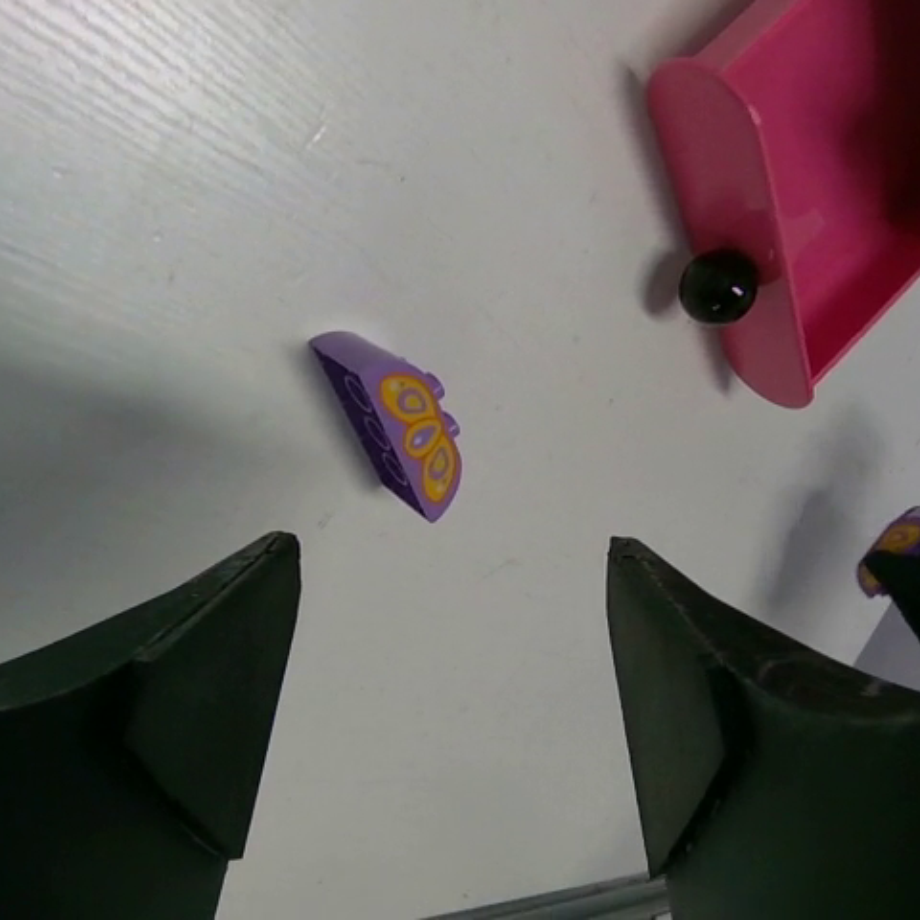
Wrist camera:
Prompt: To make space for a caption beside the purple lego located at [390, 401], away from the black knob located at [717, 286], should the image be padded on the right or left edge?
Response: Left

Prompt: Passing an item from the spot of the black knob located at [717, 286] to the spot of the purple lego located at [390, 401], which image direction does it move: right or left?
Response: Left

